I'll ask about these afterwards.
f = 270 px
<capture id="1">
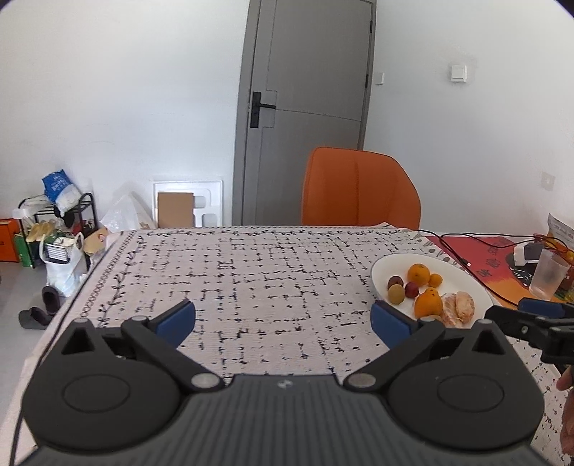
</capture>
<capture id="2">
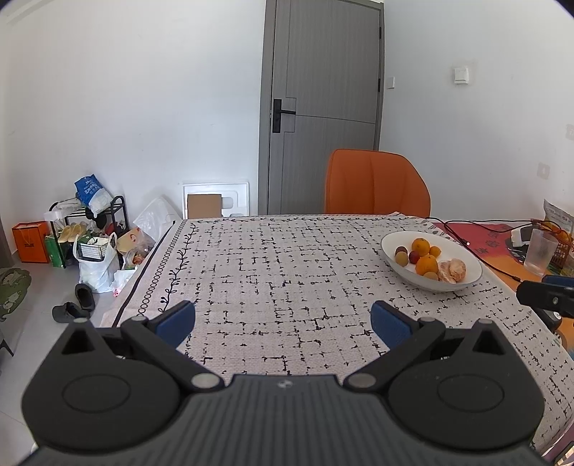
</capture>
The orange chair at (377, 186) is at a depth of 0.99 metres.
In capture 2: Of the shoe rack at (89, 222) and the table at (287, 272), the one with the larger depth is the shoe rack.
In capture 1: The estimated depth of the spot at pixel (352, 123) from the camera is 1.69 metres.
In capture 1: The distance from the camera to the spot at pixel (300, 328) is 0.31 metres.
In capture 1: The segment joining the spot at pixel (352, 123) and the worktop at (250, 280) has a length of 1.65 metres.
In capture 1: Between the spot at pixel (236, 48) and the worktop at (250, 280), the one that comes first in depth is the worktop at (250, 280).
